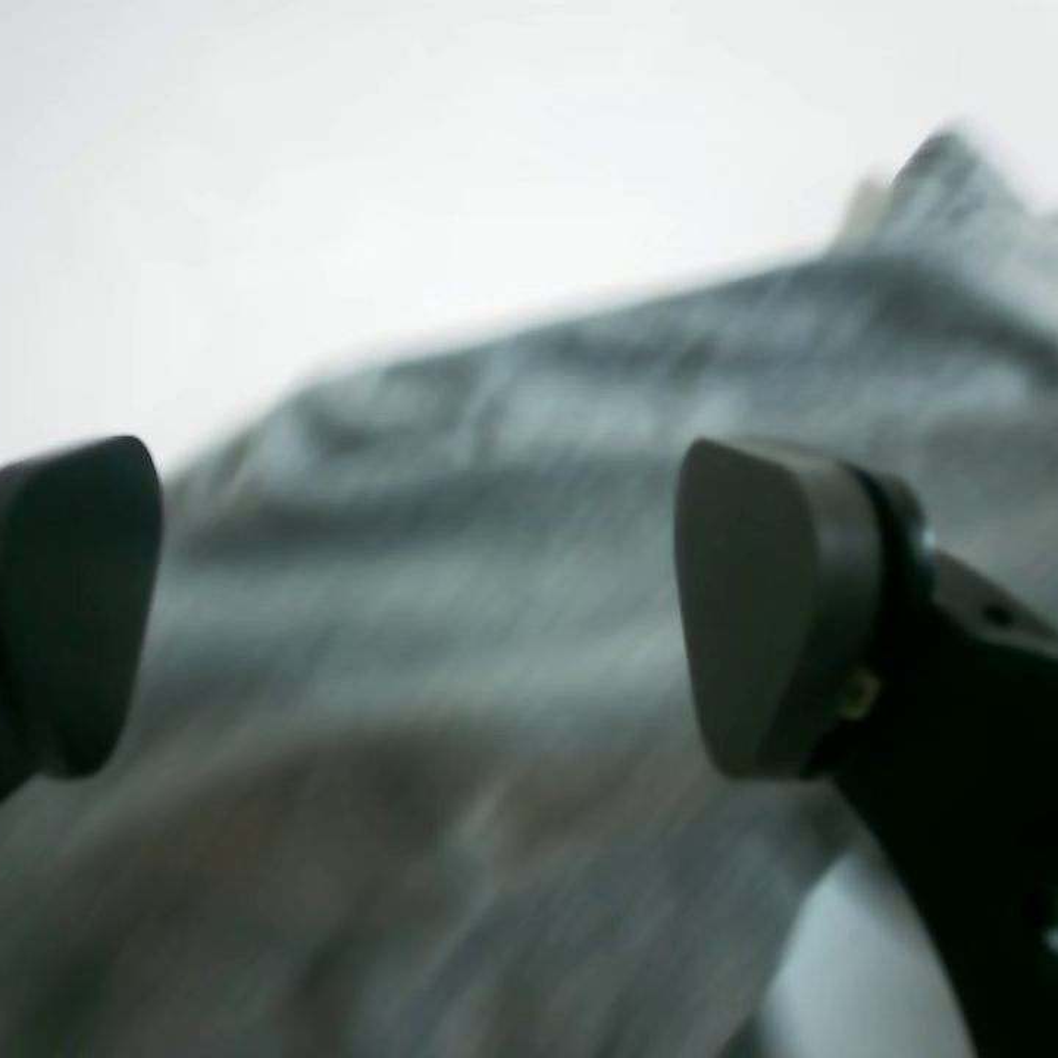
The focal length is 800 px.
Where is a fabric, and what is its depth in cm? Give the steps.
Location: (406, 850)
Edge pixels: (499, 338), (761, 996)
Size in the image = sqrt((761 - 499)^2 + (996 - 338)^2) = 708 px
Real size ≈ 17.6 cm
Depth = focal length * real size / size in the image = 800 * 17.6 / 708 = 19.9 cm
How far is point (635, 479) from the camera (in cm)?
21.7
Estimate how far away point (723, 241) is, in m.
0.25
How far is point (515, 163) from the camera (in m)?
0.26
